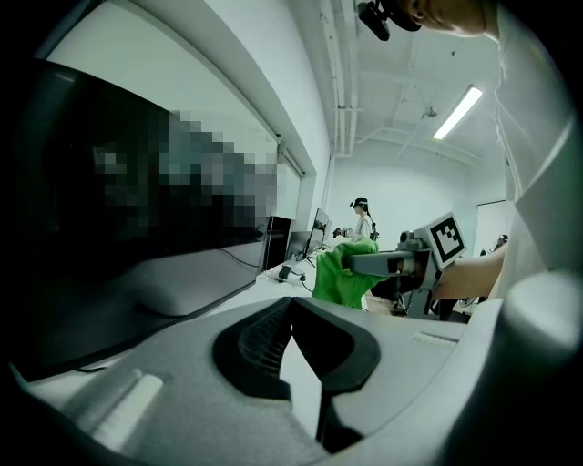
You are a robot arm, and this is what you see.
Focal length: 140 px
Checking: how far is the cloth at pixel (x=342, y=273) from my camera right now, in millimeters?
roughly 201 mm
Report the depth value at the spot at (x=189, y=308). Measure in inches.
roughly 9.1 in
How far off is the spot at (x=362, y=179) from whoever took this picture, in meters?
roughly 2.700 m
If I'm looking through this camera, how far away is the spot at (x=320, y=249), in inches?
roughly 71.3 in
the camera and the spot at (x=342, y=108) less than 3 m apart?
yes
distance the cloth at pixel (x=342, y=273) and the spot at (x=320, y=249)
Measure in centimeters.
roughly 165.0 cm
